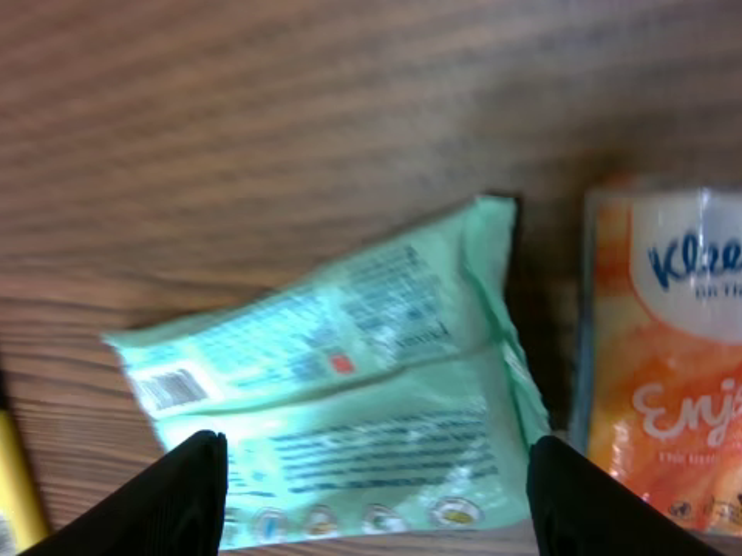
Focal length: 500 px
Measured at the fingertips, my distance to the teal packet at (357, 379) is 3.6 cm.
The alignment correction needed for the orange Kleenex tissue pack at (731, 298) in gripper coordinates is 6.3 cm right and 3.0 cm up.
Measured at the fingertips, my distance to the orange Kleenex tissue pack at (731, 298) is 7.1 cm.
